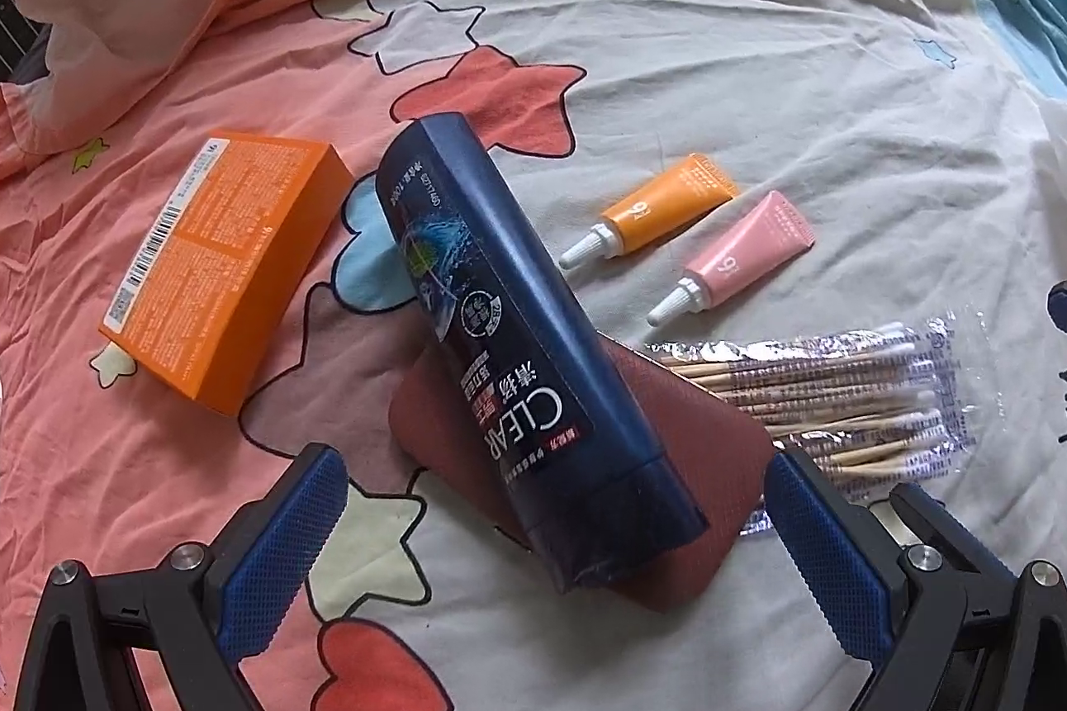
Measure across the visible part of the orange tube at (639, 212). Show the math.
Physical size ~ 2.0 cm
Opposite edges: (628, 195), (659, 244)
Apparent size = sqrt((659 - 628)**2 + (244 - 195)**2) = 58 px
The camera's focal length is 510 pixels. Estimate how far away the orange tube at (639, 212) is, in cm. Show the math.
Distance = focal length * physical size / apparent size = 510 * 2.0 / 58 = 17.6 cm
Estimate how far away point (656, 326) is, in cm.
15.8
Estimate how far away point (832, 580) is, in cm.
7.4
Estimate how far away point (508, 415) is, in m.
0.110
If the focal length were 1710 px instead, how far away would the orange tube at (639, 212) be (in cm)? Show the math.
Distance = focal length * physical size / apparent size = 1710 * 2.0 / 58 = 59.0 cm
